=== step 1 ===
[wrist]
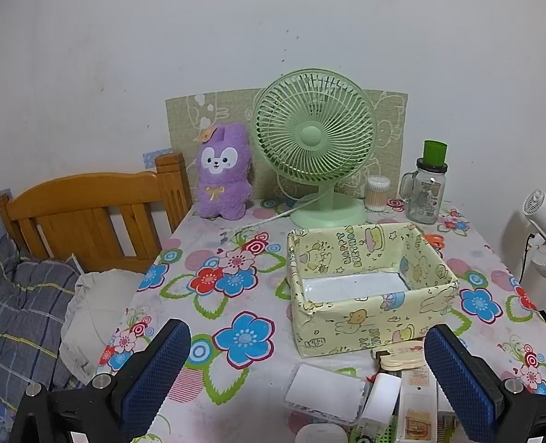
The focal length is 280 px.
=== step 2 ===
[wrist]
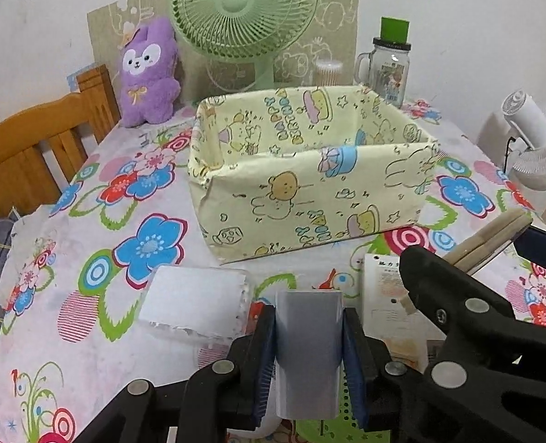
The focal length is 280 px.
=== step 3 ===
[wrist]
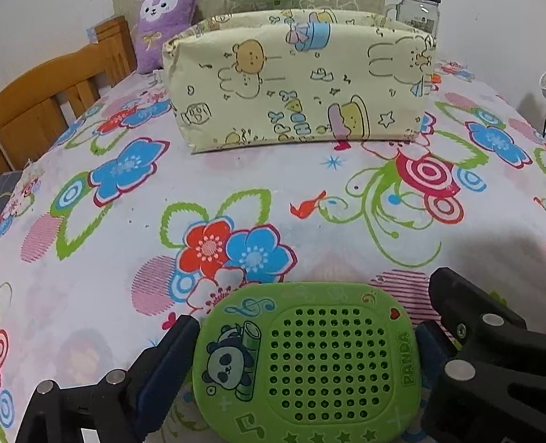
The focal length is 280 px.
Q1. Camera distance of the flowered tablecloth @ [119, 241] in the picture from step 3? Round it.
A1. Approx. 18 cm.

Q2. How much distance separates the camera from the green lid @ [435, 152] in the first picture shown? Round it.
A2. Approx. 51 cm.

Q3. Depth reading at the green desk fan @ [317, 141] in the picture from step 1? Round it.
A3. Approx. 45 cm.

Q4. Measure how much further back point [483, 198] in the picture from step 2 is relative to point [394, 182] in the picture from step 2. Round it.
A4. Approx. 8 cm.

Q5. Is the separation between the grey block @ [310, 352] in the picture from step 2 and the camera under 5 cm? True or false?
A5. False.

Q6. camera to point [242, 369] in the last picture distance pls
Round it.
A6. Approx. 10 cm.

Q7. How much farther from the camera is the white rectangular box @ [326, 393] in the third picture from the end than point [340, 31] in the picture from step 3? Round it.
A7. 10 cm.

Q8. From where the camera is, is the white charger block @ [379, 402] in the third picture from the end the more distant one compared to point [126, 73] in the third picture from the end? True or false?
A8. False.

